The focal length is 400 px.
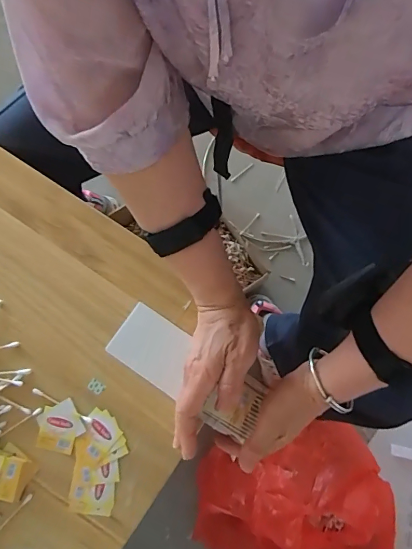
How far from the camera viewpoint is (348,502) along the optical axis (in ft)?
2.378

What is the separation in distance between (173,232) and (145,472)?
252 mm

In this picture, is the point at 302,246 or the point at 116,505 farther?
the point at 302,246

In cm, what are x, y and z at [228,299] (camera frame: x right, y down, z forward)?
(2.0, 2.2, 36.5)

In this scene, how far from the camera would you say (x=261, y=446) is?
14.29 inches

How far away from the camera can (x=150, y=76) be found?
27.7 centimetres

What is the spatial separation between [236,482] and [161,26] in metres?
0.752

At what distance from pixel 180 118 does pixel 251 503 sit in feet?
2.271

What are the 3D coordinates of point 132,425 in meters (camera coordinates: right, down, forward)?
(-0.077, 0.159, 0.421)

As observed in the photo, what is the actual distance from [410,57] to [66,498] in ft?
1.533

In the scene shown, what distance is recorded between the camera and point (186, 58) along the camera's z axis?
286mm

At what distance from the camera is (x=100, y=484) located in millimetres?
412

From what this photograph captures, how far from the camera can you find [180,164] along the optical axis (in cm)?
31.9

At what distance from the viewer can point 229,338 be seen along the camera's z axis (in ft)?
1.165

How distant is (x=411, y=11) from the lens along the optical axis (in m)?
0.180

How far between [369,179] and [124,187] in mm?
278

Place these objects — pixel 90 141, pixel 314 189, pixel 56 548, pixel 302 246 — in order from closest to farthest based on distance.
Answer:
pixel 90 141
pixel 56 548
pixel 314 189
pixel 302 246

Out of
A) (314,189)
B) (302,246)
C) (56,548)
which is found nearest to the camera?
(56,548)

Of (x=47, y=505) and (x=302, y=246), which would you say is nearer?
(x=47, y=505)

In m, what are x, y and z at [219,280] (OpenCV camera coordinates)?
(0.012, 0.005, 0.362)

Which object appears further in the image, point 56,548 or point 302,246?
point 302,246

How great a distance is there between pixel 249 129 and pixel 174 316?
0.686ft

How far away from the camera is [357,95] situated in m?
0.234
